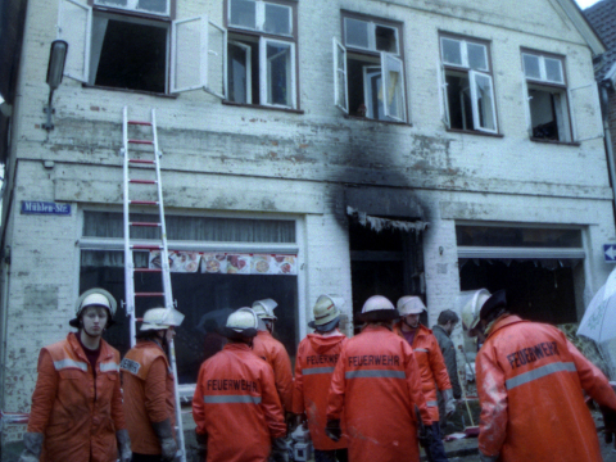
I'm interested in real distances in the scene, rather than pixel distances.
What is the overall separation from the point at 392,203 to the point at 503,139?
8.88 ft

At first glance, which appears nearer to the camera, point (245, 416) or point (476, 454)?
point (245, 416)

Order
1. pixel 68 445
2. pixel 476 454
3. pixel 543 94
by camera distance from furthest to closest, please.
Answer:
pixel 543 94 → pixel 476 454 → pixel 68 445

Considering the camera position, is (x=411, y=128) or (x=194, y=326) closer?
(x=194, y=326)

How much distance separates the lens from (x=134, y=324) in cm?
682

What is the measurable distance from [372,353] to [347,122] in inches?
225

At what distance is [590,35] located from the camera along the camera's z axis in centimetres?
1195

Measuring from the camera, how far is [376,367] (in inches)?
174

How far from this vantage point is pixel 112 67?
8797 millimetres

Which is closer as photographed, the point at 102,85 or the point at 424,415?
the point at 424,415

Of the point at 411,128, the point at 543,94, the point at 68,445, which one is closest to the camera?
the point at 68,445

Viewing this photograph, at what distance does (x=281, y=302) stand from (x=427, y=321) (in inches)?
91.1

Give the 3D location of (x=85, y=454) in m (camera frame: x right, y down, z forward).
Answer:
(-1.46, 1.48, 4.22)

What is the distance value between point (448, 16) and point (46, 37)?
6.53 metres

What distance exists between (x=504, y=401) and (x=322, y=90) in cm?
695

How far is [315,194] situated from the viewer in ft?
29.8

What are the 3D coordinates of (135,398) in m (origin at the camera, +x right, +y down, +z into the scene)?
(-1.30, 1.27, 4.83)

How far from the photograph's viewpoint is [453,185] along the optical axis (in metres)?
10.0

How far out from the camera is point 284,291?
8.93 metres

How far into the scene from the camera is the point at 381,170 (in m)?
9.61

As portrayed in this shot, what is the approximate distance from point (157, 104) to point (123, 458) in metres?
5.30

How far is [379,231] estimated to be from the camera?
368 inches

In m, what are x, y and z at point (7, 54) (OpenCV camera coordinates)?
(-4.97, -2.92, 10.62)
